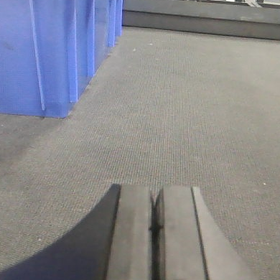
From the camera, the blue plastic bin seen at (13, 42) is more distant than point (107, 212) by 31.1 cm.
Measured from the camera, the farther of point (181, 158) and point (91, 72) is point (91, 72).
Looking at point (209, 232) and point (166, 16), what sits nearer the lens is point (209, 232).
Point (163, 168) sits 37.8 cm from the camera.
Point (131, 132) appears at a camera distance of 44.2 cm.
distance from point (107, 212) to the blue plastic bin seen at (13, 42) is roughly 36.4 cm
